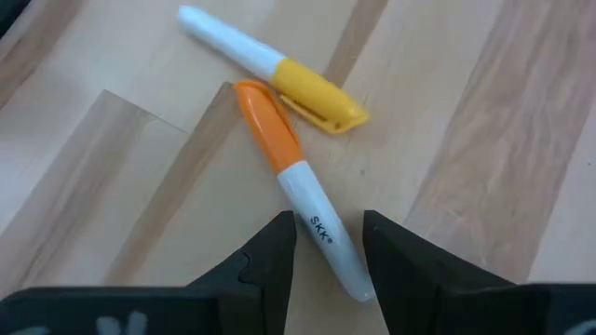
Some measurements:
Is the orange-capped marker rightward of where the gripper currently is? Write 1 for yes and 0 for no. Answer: 0
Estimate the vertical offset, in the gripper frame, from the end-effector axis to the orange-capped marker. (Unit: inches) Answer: 0.7 up
